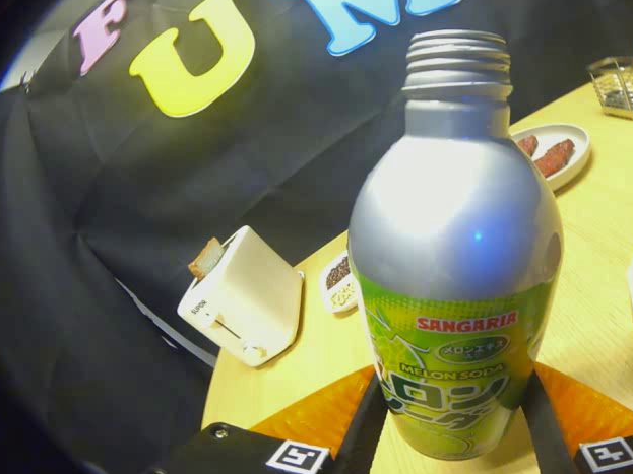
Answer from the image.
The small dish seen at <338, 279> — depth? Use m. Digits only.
0.511

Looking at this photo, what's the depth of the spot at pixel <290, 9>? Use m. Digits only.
0.578

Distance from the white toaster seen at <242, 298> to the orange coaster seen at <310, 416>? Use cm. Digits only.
34.2

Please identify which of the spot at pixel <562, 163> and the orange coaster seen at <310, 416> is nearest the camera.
orange coaster seen at <310, 416>

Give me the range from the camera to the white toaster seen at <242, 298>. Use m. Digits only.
0.433

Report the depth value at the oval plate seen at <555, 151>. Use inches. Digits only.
14.0

